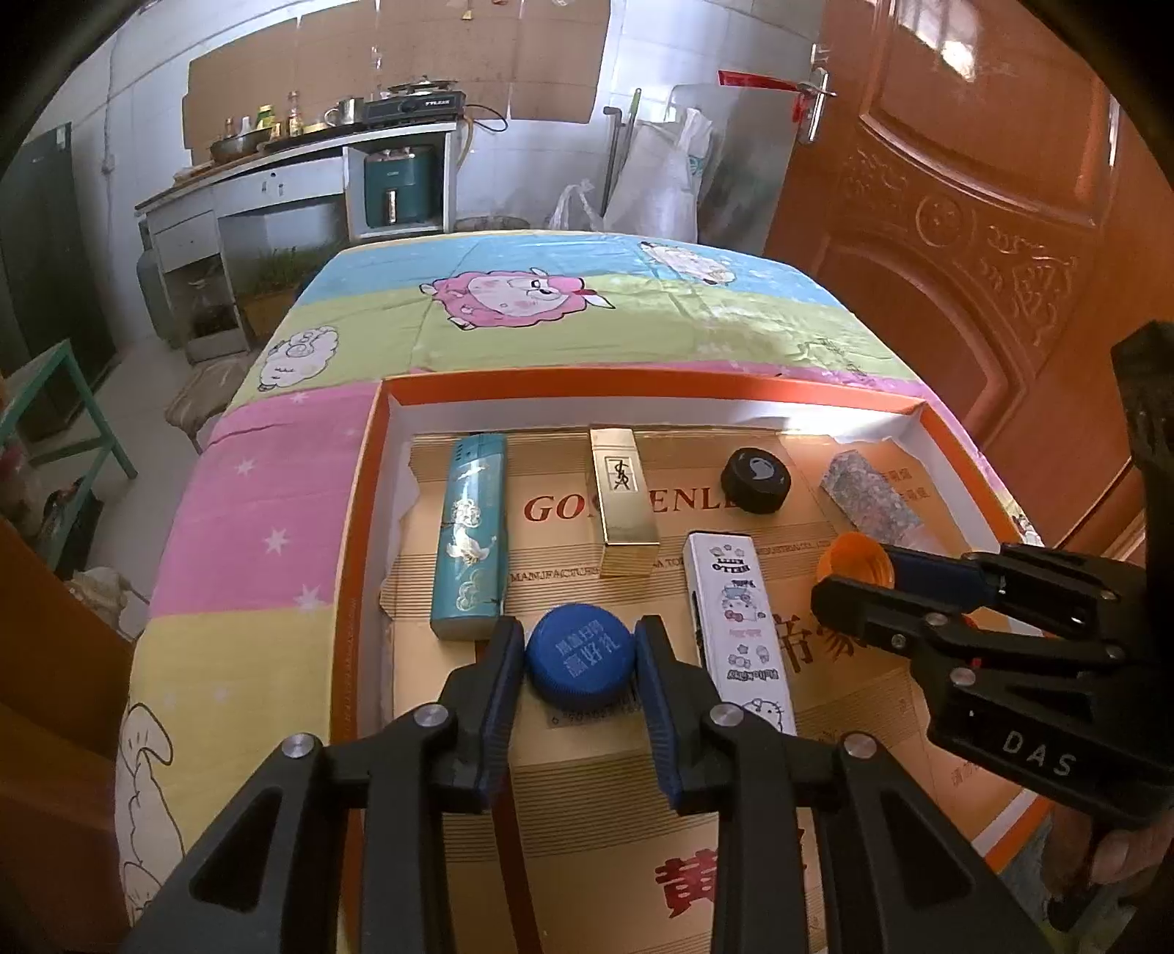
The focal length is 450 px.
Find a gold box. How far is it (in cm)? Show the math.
Position in the image: (624, 500)
Edge pixels: (597, 504), (650, 500)
Apparent span = √((650 − 597)² + (504 − 500)²) = 53 px
Actual span ≈ 1.8 cm
Depth = focal length × actual span ÷ apparent span = 450 × 1.8 ÷ 53 = 15.3 cm
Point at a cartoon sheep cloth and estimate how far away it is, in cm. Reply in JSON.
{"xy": [513, 293], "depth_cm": 29.2}
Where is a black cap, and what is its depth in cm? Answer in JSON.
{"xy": [756, 481], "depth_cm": 17.4}
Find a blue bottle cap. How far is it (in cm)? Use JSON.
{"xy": [579, 664], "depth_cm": 11.2}
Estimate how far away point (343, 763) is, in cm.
6.5
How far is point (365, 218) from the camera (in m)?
1.15
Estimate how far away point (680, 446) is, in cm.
19.9
